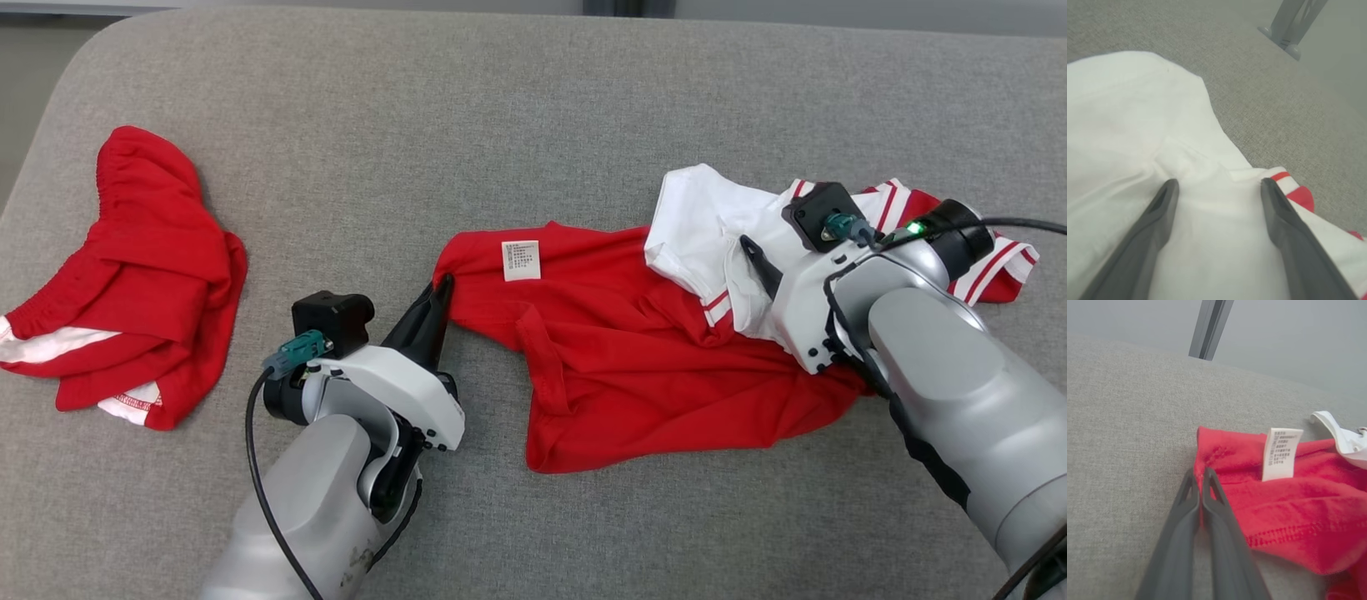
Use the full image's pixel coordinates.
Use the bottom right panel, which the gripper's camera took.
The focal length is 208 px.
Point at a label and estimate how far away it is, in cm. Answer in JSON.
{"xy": [1281, 453], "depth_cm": 11.9}
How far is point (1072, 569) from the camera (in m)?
0.085
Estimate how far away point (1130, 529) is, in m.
0.102
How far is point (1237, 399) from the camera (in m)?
0.226
